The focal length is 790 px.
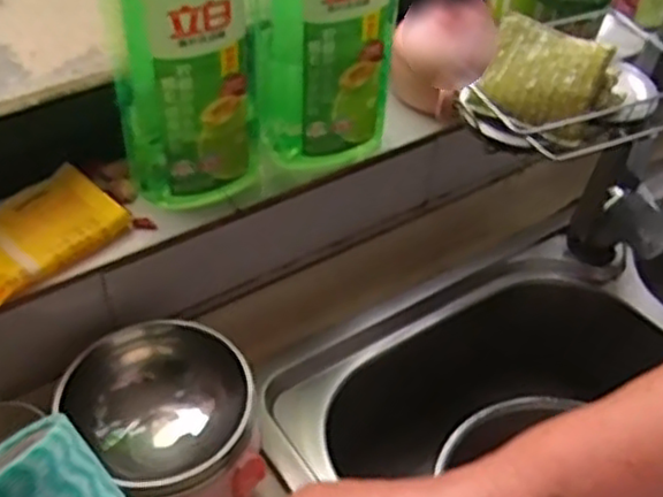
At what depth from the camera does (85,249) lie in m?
0.595

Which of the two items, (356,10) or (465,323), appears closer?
(356,10)

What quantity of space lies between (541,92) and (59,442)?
18.93 inches

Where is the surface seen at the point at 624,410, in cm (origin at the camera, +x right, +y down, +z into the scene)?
(11.3, 6.3, 30.9)

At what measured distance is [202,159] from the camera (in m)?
0.613

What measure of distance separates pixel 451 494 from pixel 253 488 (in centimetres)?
34.1

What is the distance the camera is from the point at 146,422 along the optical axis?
1.907 ft

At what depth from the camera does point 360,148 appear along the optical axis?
0.703m

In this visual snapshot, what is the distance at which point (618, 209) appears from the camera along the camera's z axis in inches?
29.41

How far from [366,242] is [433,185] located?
90 mm

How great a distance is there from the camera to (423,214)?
812mm

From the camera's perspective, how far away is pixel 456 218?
83.3cm

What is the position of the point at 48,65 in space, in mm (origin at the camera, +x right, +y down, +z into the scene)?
(-223, -145, 613)

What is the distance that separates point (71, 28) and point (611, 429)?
0.501 m

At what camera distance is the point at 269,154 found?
0.696m

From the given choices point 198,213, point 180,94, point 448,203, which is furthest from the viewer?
point 448,203

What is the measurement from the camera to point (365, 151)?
2.324ft

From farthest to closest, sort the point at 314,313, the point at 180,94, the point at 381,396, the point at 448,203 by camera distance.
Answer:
1. the point at 381,396
2. the point at 448,203
3. the point at 314,313
4. the point at 180,94

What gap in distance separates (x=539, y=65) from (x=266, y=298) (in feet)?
0.995

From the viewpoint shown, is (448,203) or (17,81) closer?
(17,81)

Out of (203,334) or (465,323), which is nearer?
(203,334)

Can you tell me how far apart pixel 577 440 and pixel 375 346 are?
0.442 meters

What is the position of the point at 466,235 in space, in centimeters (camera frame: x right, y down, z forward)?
(14.4, -1.4, 84.3)
